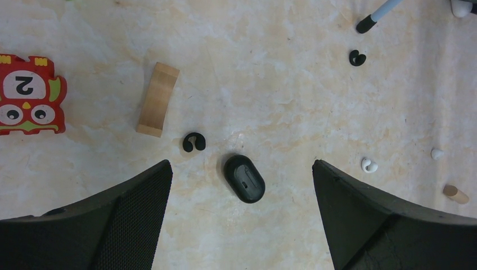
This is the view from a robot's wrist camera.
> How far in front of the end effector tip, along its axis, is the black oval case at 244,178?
around 6.9 centimetres
